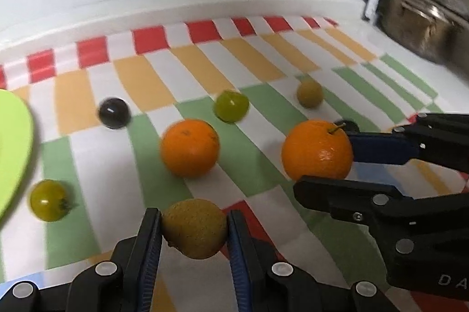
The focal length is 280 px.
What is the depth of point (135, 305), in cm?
6.8
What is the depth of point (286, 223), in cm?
17.5
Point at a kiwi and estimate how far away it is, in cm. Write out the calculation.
Pixel: (195, 225)
Opposite edges: (193, 198), (196, 259)
Apparent size = sqrt((196 - 193)^2 + (259 - 198)^2) = 61 px
Physical size: about 2.6 cm
Distance from the camera = focal length * physical size / apparent size = 280 * 2.6 / 61 = 11.9 cm
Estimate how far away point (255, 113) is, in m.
0.254
